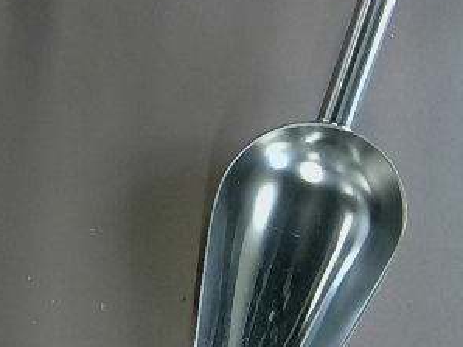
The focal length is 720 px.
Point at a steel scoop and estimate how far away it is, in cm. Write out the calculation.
Position in the image: (308, 213)
Opposite edges: (261, 136), (404, 208)
Size in the image = √((404 - 261)² + (208 - 136)²) = 160 px
Physical size ≈ 8.1 cm
Distance from the camera = focal length × physical size / size in the image = 720 × 8.1 / 160 = 36.5 cm
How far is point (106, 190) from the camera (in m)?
0.40
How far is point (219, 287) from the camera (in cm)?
38.4
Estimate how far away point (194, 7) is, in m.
0.41
